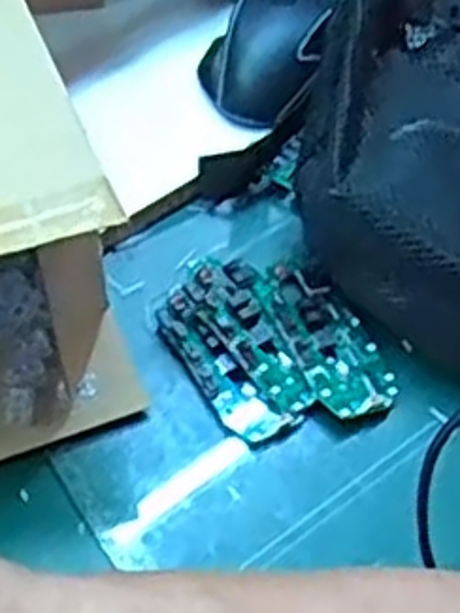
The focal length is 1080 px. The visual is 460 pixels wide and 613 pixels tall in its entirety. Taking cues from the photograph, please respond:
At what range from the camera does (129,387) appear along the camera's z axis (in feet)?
1.778

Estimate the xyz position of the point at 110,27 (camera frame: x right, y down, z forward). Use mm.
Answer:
(-74, -171, 669)

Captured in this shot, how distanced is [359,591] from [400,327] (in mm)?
175

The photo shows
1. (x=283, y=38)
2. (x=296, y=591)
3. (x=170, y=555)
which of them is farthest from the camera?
(x=283, y=38)

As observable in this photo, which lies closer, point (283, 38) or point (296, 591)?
point (296, 591)

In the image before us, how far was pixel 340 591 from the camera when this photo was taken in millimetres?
413

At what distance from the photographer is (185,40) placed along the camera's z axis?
669 mm

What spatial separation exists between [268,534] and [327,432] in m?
0.061

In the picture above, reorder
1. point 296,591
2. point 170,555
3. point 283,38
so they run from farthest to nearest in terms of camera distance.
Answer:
1. point 283,38
2. point 170,555
3. point 296,591

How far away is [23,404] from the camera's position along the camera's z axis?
0.527 m

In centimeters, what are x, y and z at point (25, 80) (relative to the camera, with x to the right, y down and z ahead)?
(-8.8, -9.7, 46.4)

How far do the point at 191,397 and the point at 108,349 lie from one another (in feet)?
0.158

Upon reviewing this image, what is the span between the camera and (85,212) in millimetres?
420

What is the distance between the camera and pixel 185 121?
630 mm

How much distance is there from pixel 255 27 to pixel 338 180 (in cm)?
14.7

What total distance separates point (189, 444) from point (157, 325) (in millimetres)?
70

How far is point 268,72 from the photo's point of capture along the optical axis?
24.34 inches

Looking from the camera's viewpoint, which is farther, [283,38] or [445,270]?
[283,38]

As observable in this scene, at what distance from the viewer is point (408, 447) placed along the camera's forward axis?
1.730 feet

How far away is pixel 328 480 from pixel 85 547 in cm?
12.0

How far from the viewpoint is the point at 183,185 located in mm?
608

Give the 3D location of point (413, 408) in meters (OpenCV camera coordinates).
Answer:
(0.090, 0.050, 0.542)
